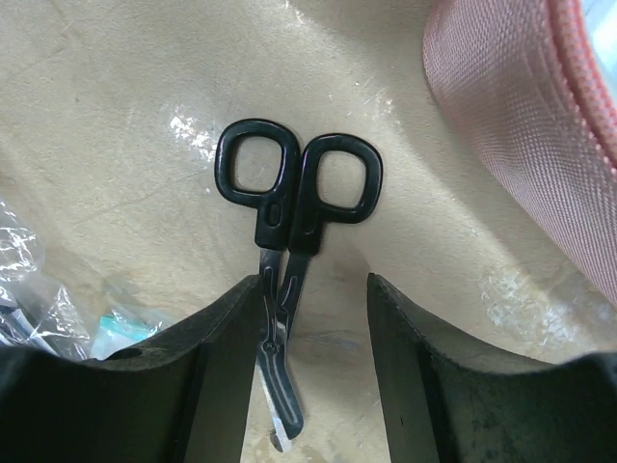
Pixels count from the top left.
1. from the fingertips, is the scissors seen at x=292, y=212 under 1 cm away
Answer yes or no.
no
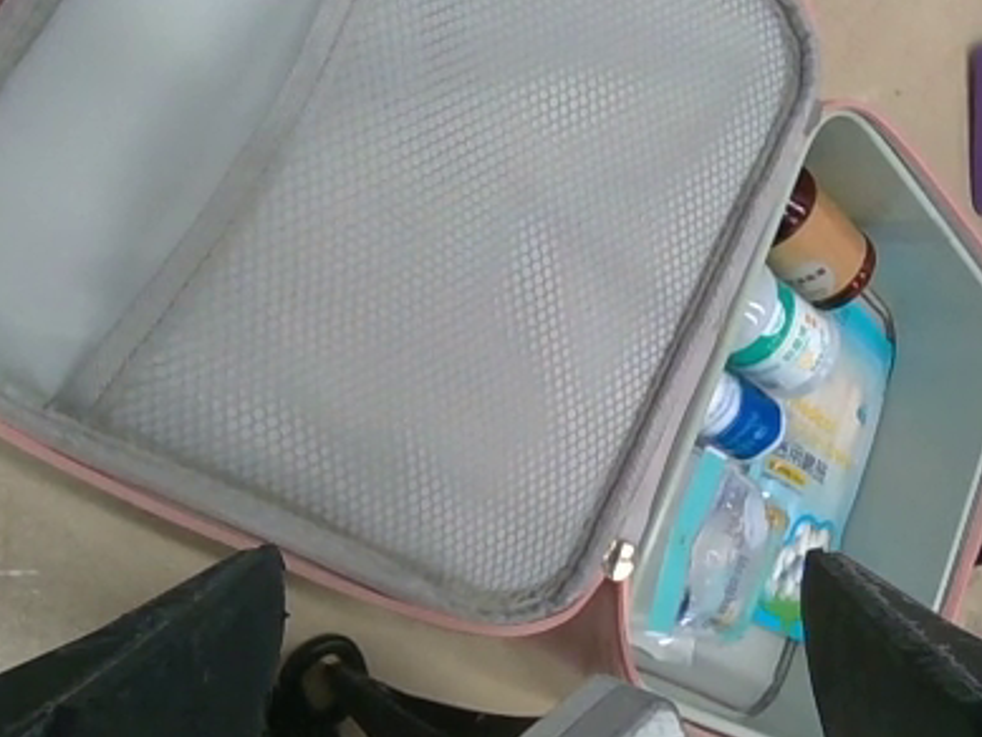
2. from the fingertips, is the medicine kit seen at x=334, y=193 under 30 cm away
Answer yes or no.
yes
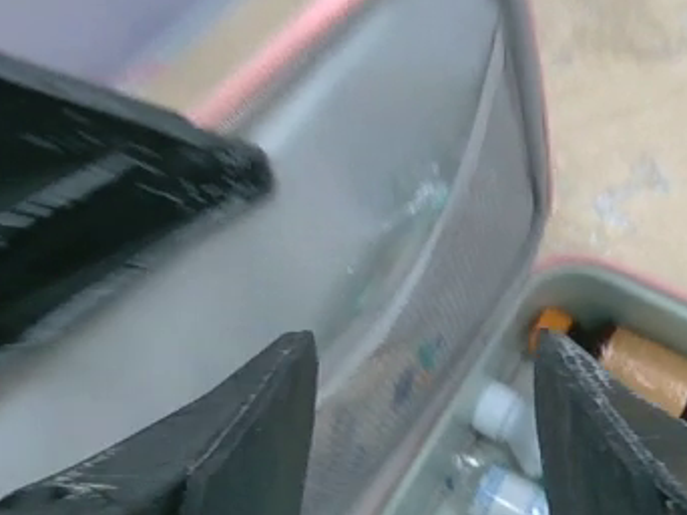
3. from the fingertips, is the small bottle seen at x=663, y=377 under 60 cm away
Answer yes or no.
yes
